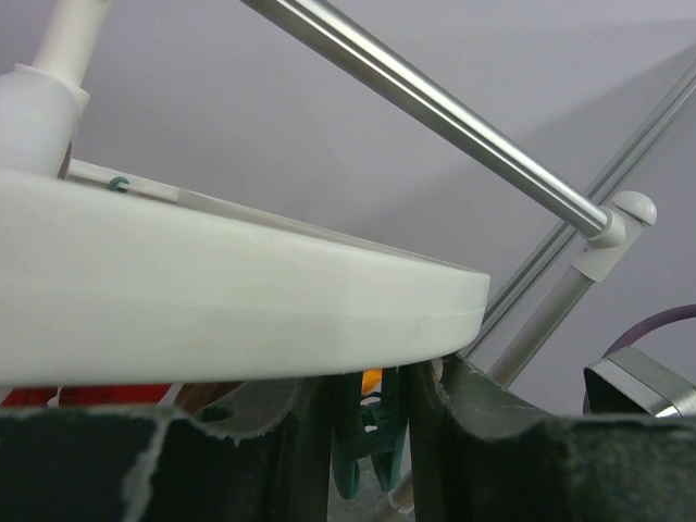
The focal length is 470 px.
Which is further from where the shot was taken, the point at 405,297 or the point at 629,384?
the point at 629,384

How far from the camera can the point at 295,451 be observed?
68 mm

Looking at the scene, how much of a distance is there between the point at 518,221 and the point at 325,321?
70.5 cm

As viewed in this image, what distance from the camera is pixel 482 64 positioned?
56.3 cm

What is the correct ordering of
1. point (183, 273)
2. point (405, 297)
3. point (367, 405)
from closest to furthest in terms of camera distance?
point (183, 273)
point (405, 297)
point (367, 405)

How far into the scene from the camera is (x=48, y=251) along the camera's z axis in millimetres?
66

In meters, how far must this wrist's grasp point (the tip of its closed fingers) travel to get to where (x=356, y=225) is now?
0.490

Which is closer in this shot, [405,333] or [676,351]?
[405,333]

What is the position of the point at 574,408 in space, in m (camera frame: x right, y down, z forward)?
(0.345, 0.224, 0.688)

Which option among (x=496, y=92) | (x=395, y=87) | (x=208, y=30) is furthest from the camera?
(x=496, y=92)

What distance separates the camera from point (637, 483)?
29mm

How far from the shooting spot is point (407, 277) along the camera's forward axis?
0.099 m

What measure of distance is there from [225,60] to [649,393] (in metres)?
0.451

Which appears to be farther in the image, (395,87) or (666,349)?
(666,349)

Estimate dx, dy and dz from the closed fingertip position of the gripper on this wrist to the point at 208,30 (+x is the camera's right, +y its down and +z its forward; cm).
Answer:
(-13.8, -23.5, 29.9)

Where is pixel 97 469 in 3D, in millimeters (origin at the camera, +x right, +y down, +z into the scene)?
(-17, 14, 32)

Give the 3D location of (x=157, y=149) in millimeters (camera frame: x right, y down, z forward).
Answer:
(-193, -113, 490)

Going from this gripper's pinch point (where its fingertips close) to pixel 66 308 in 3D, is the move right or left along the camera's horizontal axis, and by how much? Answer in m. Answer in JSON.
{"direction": "left", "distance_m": 0.047}

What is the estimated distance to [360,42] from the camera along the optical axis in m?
0.203

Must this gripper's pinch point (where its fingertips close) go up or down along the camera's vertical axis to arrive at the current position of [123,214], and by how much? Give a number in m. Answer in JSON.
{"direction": "up", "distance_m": 0.026}

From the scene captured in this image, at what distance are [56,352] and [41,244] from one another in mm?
15

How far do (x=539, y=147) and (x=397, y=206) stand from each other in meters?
0.229

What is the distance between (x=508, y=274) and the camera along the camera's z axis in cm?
79.4

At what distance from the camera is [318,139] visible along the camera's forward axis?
1.799ft

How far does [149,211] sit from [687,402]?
0.189 m

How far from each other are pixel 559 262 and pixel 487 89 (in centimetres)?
34.5

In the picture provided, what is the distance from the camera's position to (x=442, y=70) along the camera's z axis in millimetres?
551
